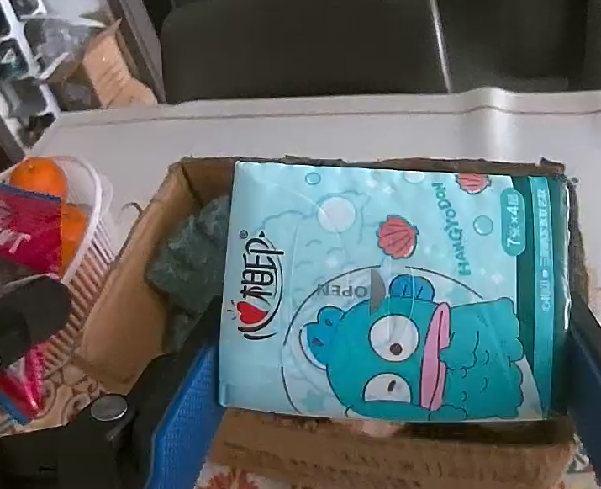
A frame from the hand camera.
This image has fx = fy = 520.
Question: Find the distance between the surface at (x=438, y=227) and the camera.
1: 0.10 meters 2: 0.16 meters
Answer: 1

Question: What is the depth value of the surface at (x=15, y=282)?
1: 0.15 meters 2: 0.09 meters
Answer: 1

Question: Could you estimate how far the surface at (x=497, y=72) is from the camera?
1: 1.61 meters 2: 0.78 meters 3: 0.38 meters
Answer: 1

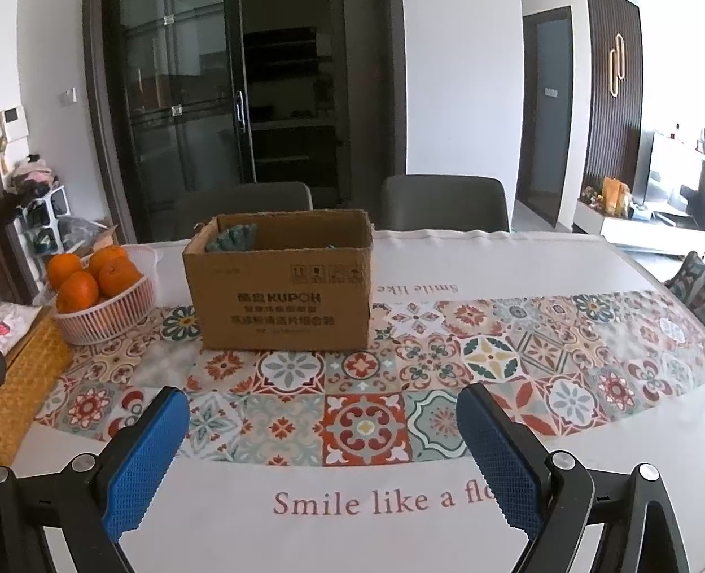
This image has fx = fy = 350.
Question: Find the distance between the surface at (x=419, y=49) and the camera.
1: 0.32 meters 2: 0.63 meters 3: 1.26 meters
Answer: 3

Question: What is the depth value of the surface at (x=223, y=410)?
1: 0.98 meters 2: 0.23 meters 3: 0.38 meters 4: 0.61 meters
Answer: 3

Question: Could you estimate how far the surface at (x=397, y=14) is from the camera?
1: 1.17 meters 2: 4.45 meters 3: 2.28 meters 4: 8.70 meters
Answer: 1

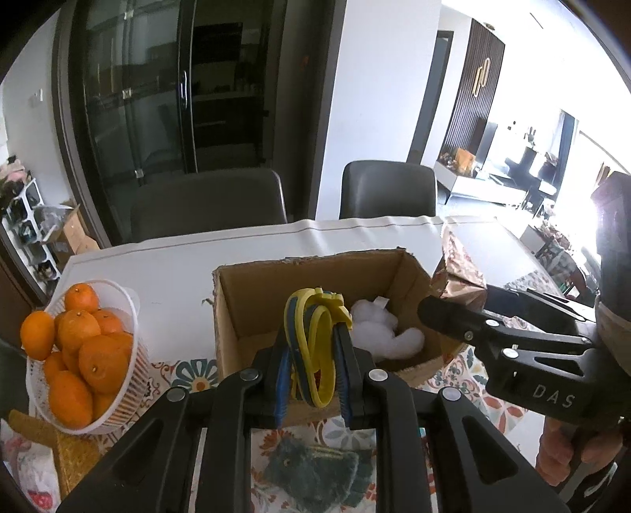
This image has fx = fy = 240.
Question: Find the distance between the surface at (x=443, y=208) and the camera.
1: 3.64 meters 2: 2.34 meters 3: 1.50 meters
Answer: 2

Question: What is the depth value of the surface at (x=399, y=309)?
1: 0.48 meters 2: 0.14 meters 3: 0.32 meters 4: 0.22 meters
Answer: 3

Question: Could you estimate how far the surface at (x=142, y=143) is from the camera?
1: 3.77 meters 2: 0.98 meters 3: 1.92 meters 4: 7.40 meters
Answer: 2

